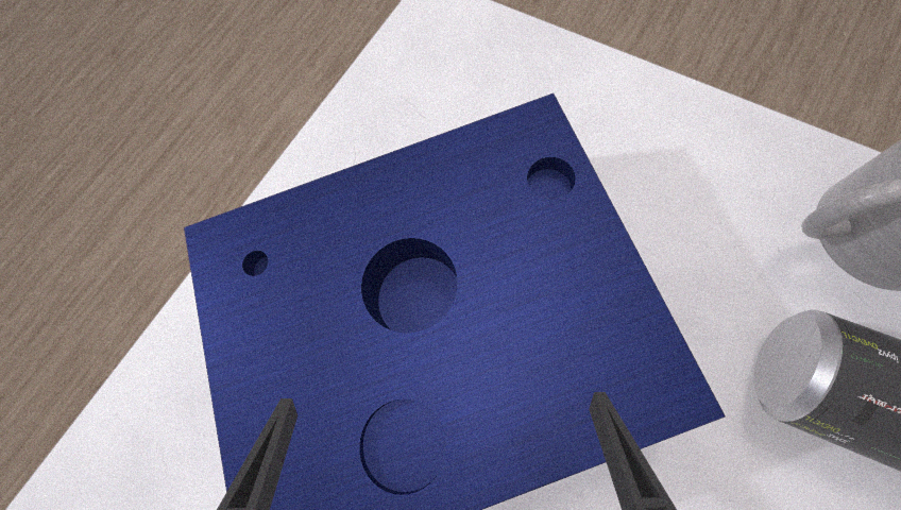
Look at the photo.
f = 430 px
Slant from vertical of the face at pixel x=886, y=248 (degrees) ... 2
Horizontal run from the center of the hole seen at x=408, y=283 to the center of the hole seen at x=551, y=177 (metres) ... 0.078
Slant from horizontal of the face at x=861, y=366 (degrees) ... 2
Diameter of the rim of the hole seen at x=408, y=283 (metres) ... 0.041
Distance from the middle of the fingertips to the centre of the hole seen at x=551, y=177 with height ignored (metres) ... 0.102
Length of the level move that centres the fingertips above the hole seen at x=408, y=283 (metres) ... 0.051
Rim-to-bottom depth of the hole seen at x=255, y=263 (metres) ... 0.010
